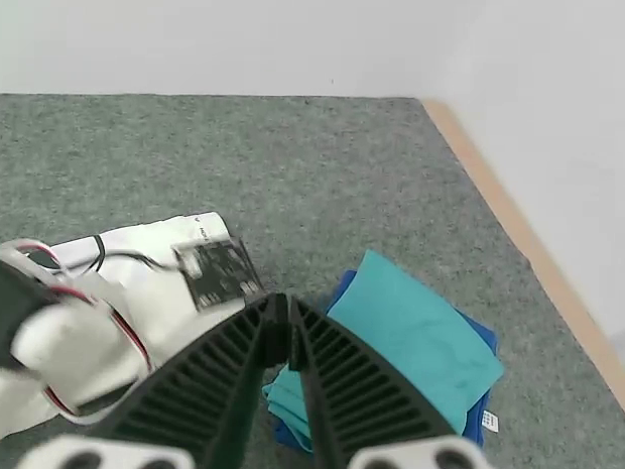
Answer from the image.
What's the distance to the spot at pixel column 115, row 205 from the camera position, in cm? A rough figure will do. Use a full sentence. The distance between the lens and the spot at pixel column 115, row 205 is 45 centimetres.
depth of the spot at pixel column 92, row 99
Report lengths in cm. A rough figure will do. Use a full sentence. From the viewpoint of this photo, the spot at pixel column 92, row 99 is 53 centimetres away.
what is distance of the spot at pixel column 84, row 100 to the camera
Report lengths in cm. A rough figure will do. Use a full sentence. The spot at pixel column 84, row 100 appears at a camera distance of 52 centimetres.
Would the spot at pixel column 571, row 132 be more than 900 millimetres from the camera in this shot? No.
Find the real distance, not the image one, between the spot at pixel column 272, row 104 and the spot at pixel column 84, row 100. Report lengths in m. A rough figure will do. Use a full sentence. The spot at pixel column 84, row 100 lies at a distance from the spot at pixel column 272, row 104 of about 0.22 metres.
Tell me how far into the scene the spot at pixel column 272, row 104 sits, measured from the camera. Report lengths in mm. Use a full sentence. The spot at pixel column 272, row 104 is at a depth of 589 millimetres.
